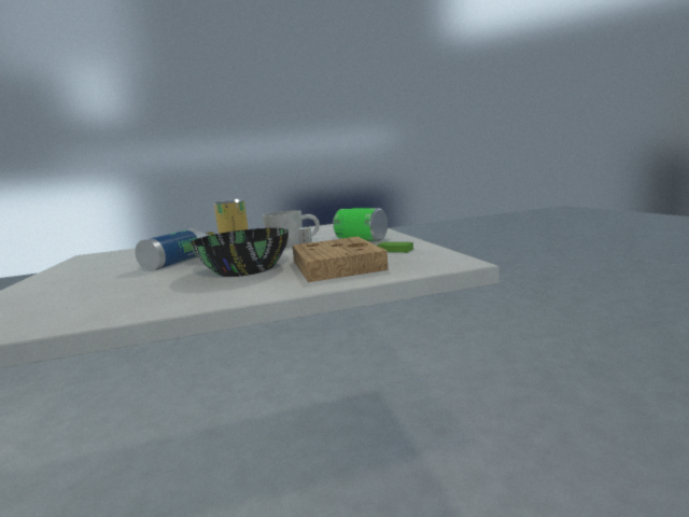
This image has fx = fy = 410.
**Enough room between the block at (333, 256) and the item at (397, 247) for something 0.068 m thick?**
no

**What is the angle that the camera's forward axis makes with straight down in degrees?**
about 78 degrees

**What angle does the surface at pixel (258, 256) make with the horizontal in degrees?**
about 61 degrees

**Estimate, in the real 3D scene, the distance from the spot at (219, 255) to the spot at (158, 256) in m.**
about 0.207 m

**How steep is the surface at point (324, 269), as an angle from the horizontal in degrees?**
about 90 degrees

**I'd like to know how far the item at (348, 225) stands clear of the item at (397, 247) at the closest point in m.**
about 0.069 m

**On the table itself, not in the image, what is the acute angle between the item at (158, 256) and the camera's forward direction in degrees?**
about 23 degrees

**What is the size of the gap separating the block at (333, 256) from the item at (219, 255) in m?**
about 0.013 m

